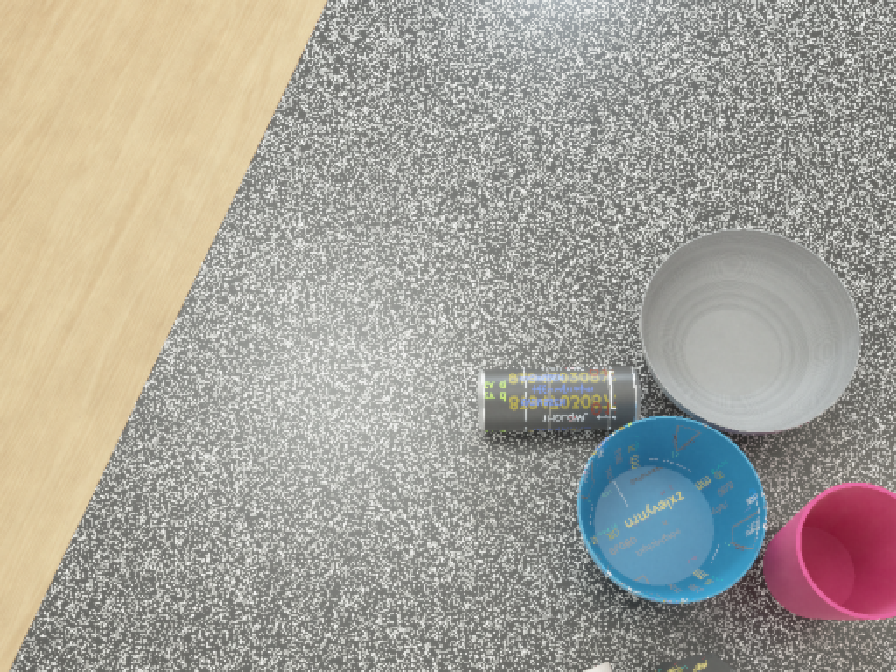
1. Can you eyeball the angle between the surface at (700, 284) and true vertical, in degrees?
49
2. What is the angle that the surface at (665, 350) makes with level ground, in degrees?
39
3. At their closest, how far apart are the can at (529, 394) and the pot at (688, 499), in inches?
0.6
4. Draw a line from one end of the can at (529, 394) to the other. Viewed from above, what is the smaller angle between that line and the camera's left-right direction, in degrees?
1
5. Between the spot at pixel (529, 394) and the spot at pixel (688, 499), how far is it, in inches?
6.4
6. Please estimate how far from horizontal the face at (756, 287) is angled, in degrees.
39
